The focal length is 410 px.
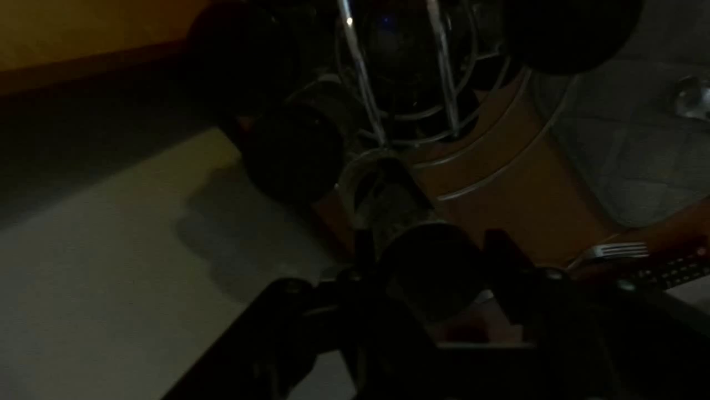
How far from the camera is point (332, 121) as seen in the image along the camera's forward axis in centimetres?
18.5

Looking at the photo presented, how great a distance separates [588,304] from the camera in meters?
0.104

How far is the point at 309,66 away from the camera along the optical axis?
0.185m

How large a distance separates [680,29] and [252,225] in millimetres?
406

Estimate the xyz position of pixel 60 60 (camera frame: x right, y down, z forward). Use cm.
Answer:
(-12.6, -6.0, 17.3)

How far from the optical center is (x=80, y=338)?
0.220m

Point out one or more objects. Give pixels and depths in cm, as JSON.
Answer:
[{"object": "small cylindrical spice jar", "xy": [404, 216], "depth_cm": 16.8}]

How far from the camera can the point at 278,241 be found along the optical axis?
413 millimetres

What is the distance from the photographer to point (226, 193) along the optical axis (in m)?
0.387

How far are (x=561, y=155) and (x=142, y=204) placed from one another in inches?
14.54

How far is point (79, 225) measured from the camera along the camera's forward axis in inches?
9.74

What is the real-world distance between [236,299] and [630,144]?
1.235 ft

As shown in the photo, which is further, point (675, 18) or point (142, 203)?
point (675, 18)

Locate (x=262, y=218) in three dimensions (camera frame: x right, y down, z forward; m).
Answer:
(-0.097, 0.016, 0.414)

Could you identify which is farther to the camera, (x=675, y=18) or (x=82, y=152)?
(x=675, y=18)

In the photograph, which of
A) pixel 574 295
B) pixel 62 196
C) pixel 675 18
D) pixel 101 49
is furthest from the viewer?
pixel 675 18

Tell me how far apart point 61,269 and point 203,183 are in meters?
0.152

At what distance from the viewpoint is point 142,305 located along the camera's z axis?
0.843 ft
